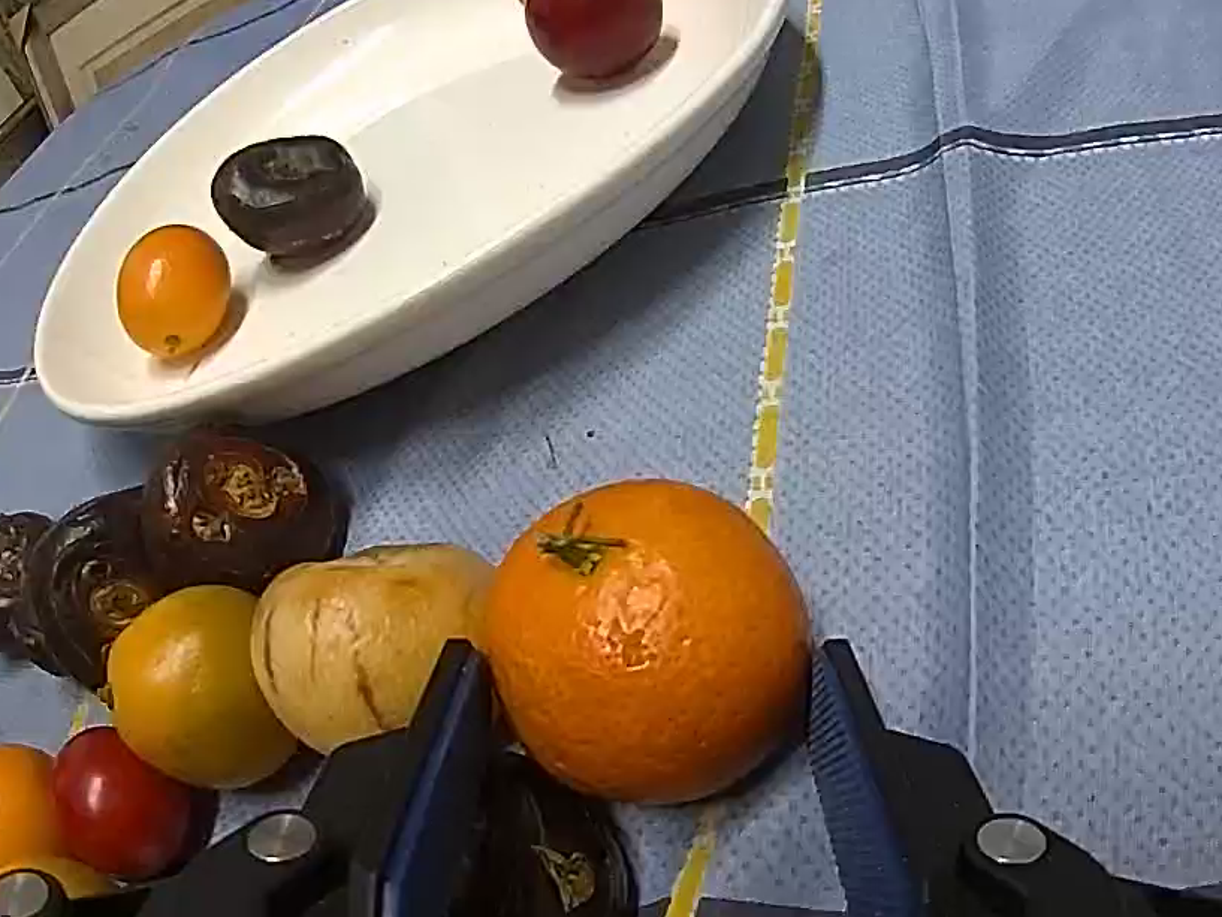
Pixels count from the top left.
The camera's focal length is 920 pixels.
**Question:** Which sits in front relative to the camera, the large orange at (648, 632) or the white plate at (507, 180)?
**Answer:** large orange

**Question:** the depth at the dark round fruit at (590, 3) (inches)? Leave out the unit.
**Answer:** 9

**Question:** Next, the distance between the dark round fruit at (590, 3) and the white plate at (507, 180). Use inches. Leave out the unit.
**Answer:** 2

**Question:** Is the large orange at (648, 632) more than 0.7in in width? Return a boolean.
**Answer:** True

